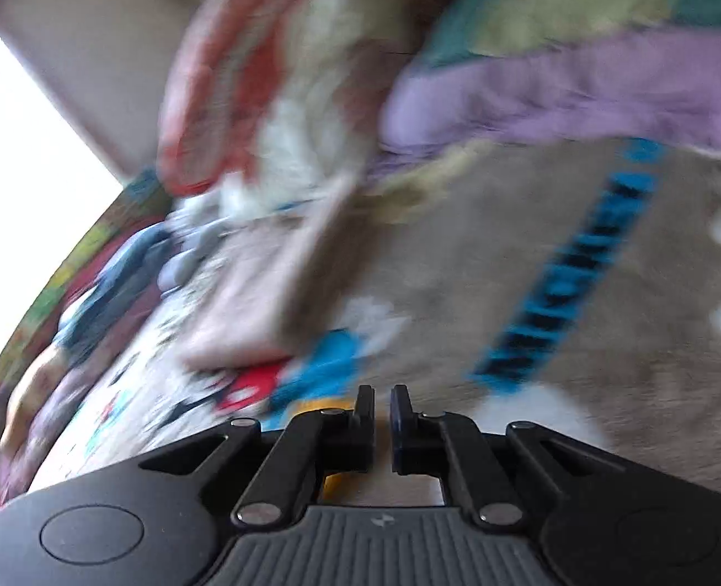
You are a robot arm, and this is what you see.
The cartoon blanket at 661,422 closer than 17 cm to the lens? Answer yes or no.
yes
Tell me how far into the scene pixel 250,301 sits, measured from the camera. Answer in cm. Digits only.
37.3
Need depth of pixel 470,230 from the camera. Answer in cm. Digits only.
27.1
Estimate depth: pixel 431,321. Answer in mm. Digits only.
228
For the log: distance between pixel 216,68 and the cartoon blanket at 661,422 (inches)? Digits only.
34.0
